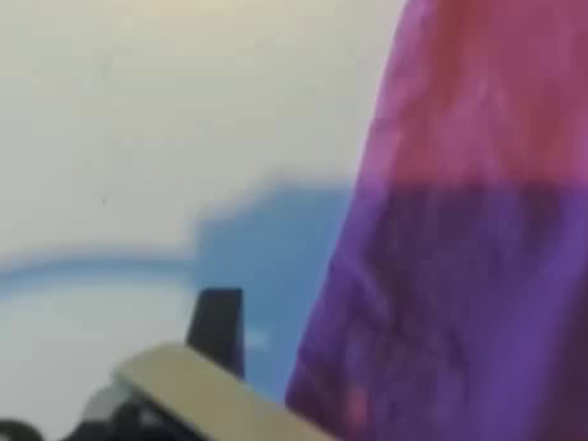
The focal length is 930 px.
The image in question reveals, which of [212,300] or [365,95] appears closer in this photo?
[212,300]

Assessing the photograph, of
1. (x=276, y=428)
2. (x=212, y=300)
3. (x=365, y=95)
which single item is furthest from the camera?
(x=365, y=95)

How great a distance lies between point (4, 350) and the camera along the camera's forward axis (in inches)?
9.62

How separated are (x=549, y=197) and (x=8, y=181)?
0.438ft

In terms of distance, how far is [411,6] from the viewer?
0.712 feet

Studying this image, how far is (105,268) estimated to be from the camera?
23.7 cm

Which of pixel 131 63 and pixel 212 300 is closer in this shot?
pixel 212 300

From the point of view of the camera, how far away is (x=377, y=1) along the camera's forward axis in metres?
0.217

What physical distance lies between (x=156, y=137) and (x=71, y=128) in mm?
21

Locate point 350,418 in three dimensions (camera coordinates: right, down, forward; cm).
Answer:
(1.5, 5.1, 24.1)

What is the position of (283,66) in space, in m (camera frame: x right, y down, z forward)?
(-0.003, -0.037, 0.222)

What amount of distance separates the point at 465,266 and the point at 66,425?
4.41 inches

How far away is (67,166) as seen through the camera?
232 mm

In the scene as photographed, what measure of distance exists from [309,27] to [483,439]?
113 mm

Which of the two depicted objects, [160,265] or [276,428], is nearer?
[276,428]

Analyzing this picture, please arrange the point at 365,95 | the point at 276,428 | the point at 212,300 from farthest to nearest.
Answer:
the point at 365,95 > the point at 212,300 > the point at 276,428

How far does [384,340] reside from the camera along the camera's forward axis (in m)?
0.235

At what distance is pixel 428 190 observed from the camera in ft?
0.741

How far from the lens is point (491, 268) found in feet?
0.750

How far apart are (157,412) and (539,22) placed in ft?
0.477

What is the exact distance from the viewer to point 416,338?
0.235 meters

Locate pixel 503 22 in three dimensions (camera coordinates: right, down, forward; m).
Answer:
(0.049, -0.047, 0.216)

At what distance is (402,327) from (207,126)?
0.070m
